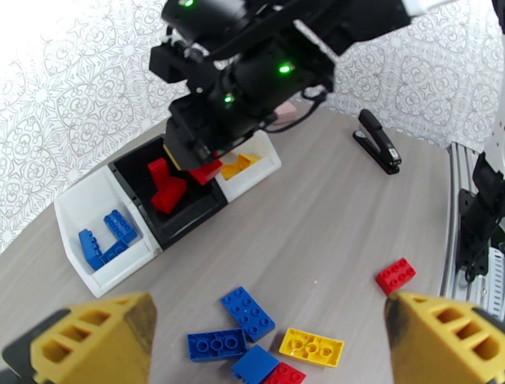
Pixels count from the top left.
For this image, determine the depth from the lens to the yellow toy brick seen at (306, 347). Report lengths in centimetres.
23.2
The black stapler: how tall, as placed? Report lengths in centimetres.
6.4
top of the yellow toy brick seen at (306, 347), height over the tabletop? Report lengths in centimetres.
2.1
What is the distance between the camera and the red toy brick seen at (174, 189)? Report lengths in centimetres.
41.4
